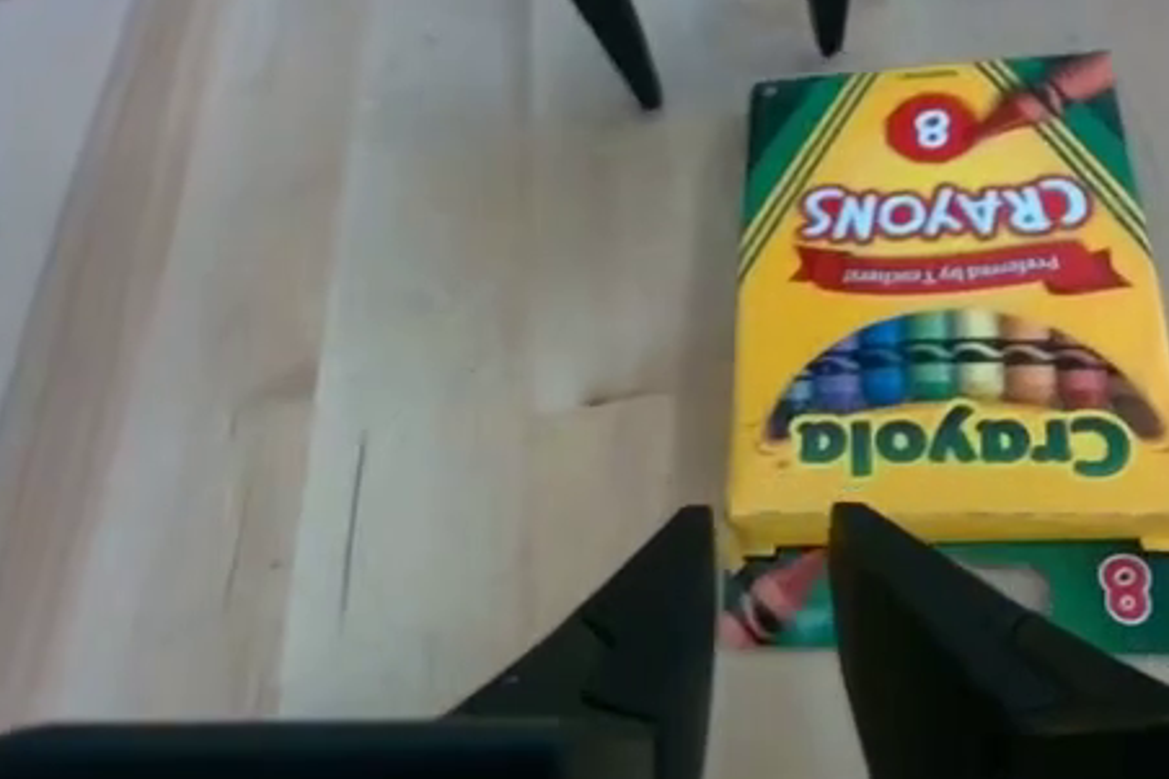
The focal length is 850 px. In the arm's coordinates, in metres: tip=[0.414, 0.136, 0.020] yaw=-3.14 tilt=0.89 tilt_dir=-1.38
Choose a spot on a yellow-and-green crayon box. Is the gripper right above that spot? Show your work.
Yellow-and-green crayon box: at (958, 384)
Going straight down, the gripper lands at: (815, 612)
Gap right in the image ~ 0.026 m
Gap up in the image ~ 0.032 m
Image right, in the arm's axes = (cos(yaw), sin(yaw)) = (cos(-3.14), sin(-3.14)) = (-1.000, -0.002)
Image up, in the arm's axes = (-sin(yaw), cos(yaw)) = (0.002, -1.000)
Move = gap right * image right + gap up * image up = 0.026 * (-1.000, -0.002) + 0.032 * (0.002, -1.000) = (-0.026, -0.032) m
Target = tip + move = (0.414, 0.136) + (-0.026, -0.032) = (0.388, 0.104) m
Length of the move = sqrt((-0.026)**2 + (-0.032)**2) = 0.041 m
Lined up (within 0.02 m)? 0.041 >= 0.02, so no
